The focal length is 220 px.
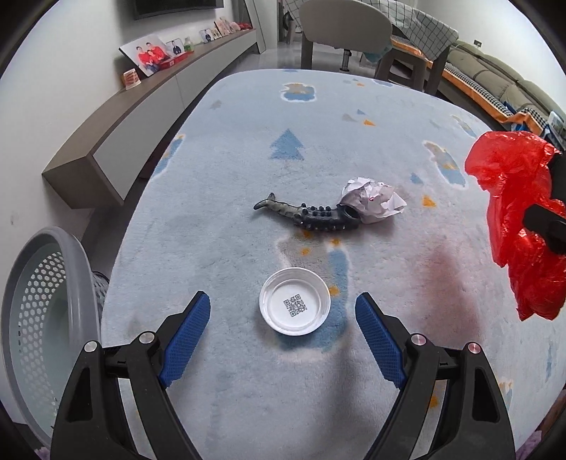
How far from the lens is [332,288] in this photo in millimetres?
134

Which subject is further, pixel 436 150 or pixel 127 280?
pixel 436 150

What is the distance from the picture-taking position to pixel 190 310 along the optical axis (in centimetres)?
9.3

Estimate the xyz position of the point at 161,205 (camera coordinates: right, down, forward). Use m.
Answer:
(-0.108, -0.028, 0.168)

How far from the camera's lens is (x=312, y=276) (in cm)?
12.9

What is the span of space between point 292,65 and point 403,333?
2427 mm

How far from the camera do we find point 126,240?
5.91 inches

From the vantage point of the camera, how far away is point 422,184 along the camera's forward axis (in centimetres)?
18.6

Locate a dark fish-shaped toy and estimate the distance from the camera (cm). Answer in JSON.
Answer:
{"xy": [308, 216], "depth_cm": 14.8}

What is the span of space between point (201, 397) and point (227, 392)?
1.8 centimetres

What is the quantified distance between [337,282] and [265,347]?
0.06 metres

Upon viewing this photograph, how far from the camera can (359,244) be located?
0.15 m

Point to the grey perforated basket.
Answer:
(39,318)

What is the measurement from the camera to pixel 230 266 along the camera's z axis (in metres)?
0.14

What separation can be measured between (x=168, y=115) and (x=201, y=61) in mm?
455

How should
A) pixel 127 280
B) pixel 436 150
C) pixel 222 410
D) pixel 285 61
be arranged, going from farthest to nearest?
pixel 285 61 > pixel 436 150 > pixel 127 280 > pixel 222 410

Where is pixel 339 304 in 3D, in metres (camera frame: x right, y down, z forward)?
(0.035, 0.042, 0.129)

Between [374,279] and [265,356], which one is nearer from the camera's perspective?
[265,356]

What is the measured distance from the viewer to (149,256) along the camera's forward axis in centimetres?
14.4

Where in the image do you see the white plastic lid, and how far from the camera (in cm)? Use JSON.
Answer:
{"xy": [294, 306], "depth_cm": 12.7}
